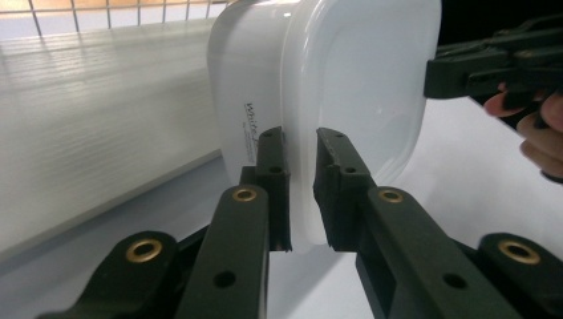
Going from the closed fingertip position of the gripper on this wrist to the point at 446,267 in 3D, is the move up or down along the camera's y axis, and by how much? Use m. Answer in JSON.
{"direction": "down", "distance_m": 0.017}

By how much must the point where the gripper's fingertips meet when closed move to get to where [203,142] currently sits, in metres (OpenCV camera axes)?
(-0.066, -0.014, 0.096)

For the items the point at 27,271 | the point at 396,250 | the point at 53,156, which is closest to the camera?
the point at 396,250

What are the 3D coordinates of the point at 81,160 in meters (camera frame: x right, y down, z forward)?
(-0.119, 0.000, 0.170)

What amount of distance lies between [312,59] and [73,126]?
6.46 inches

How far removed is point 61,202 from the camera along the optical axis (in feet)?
0.50

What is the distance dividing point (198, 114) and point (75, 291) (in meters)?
0.14

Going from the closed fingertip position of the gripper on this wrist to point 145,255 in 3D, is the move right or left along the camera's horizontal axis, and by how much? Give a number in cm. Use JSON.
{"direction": "left", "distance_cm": 3.8}

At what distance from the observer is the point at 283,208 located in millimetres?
83

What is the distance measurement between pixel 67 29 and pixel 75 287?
0.21 meters

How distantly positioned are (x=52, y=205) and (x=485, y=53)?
0.25 m

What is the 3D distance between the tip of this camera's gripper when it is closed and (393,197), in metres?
0.04

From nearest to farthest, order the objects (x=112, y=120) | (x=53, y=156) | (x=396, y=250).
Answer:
(x=396, y=250), (x=53, y=156), (x=112, y=120)

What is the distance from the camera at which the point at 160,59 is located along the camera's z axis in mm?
256

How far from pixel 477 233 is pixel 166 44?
0.35 meters

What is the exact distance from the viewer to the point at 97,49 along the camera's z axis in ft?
0.79

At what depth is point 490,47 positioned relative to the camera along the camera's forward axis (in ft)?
0.61

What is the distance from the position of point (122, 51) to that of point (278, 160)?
0.23m

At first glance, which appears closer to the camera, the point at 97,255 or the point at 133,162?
the point at 97,255

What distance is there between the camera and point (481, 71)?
0.16m

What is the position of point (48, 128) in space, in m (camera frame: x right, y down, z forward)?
(-0.143, -0.019, 0.176)

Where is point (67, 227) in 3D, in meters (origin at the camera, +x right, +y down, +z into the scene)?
(-0.112, 0.035, 0.149)

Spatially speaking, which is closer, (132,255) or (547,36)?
(132,255)

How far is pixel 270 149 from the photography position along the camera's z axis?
95mm

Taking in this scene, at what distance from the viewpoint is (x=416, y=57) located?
0.546 ft

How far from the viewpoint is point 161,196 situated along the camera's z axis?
191 mm
